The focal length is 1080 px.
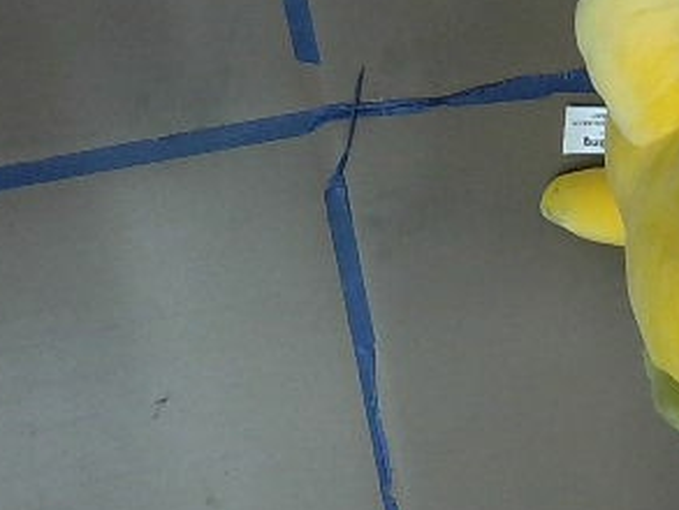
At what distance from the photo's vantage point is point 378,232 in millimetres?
468

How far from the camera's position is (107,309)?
0.479 metres

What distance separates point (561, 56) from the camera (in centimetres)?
45.1

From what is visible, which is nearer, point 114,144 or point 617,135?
point 617,135

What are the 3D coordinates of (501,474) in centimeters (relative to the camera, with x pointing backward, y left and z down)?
(-48.7, -7.4, 10.1)

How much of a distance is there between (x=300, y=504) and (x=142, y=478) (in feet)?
0.234

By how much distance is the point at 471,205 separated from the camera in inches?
18.29

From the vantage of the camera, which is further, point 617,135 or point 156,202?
point 156,202

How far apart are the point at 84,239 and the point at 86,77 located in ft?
0.224

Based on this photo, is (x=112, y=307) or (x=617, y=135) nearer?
(x=617, y=135)

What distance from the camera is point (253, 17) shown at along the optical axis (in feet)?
1.488

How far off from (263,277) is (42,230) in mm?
94

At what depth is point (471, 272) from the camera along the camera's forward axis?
0.470 meters

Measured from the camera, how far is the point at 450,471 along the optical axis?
1.599 ft

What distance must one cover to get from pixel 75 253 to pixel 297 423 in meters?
0.121

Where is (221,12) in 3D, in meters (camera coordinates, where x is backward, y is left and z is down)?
(-0.454, 0.048, -0.100)

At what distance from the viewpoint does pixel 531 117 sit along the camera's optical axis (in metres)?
0.457

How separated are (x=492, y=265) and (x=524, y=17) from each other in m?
0.107

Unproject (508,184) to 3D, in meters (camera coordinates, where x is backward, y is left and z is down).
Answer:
(-0.462, -0.073, -0.031)

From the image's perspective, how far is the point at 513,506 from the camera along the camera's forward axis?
1.606ft

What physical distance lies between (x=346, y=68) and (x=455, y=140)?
2.16 inches
